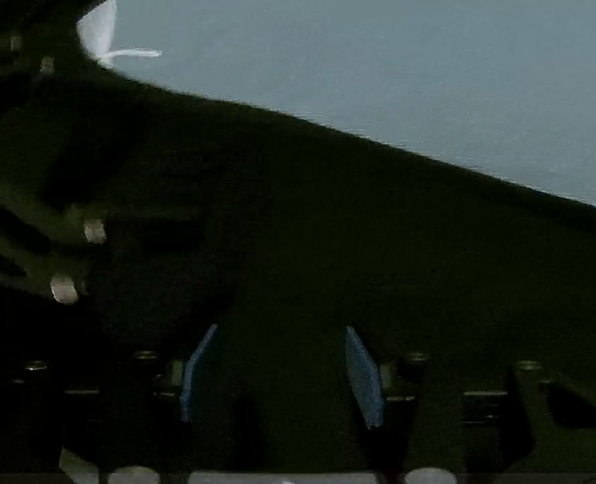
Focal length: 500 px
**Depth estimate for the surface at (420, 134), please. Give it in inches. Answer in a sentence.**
In camera coordinates, the surface at (420, 134) has a depth of 8.0in.

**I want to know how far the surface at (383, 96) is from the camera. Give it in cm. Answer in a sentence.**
The surface at (383, 96) lies at roughly 21.2cm from the camera.

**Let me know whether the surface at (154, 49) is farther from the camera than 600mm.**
nope

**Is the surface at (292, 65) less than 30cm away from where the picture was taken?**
yep

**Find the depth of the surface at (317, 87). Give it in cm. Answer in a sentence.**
From where the picture was taken, the surface at (317, 87) is about 22.4cm away.

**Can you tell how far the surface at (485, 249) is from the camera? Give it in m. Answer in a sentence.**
The distance from the camera to the surface at (485, 249) is 0.161m.

